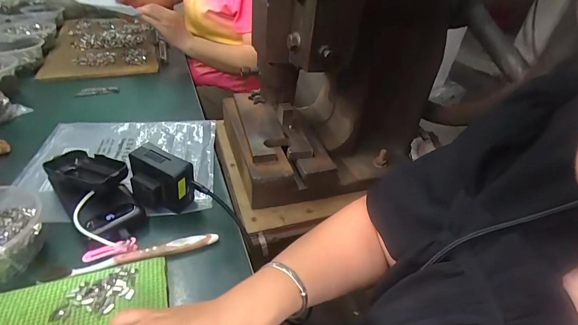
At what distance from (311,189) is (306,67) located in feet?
0.597

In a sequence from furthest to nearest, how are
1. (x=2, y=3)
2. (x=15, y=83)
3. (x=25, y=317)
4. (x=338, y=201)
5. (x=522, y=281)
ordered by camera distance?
1. (x=2, y=3)
2. (x=15, y=83)
3. (x=338, y=201)
4. (x=25, y=317)
5. (x=522, y=281)

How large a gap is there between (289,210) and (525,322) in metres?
0.307

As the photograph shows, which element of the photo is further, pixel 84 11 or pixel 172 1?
pixel 172 1

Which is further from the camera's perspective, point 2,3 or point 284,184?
point 2,3

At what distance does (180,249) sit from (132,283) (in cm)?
6.0

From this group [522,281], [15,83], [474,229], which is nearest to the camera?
[522,281]

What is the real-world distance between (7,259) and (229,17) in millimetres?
809

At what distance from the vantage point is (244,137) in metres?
0.479

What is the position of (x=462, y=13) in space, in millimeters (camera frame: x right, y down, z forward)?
(252, -216, 445)

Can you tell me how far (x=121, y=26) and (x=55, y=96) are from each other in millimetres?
523

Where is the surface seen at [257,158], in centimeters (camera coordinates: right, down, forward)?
(-4.4, -0.6, 43.3)

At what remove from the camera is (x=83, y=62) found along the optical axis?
824mm

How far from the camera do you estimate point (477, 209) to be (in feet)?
0.703

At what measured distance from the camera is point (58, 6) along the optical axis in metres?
1.143

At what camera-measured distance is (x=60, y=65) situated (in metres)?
0.811

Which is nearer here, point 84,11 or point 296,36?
point 296,36

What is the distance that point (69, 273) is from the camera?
0.333 m

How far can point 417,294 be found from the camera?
0.216m

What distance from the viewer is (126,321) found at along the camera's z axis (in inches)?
9.66

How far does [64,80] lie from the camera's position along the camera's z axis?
74.1 centimetres

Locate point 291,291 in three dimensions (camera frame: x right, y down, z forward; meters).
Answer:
(0.002, 0.116, 0.276)

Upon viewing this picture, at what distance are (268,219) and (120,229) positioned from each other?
18.4cm
